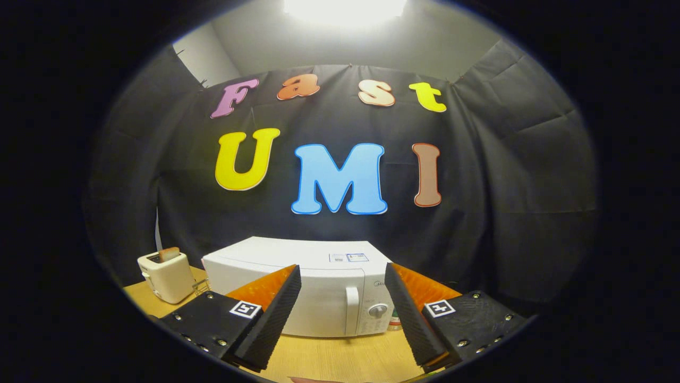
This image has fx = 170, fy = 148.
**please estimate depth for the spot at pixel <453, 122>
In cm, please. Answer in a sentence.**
From the lens, the spot at pixel <453, 122> is about 70.1 centimeters away.

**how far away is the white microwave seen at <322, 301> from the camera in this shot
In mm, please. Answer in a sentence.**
The camera is separated from the white microwave seen at <322, 301> by 273 millimeters.

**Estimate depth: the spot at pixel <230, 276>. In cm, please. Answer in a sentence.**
The estimated depth of the spot at pixel <230, 276> from the camera is 25.5 centimeters.

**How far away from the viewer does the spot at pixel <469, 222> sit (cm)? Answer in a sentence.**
The distance from the camera to the spot at pixel <469, 222> is 62.6 centimeters.

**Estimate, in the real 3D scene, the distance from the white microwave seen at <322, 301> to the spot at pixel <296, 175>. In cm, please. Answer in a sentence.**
The 3D distance between the white microwave seen at <322, 301> and the spot at pixel <296, 175> comes to 50.7 centimeters.

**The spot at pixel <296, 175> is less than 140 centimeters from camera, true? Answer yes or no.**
Yes

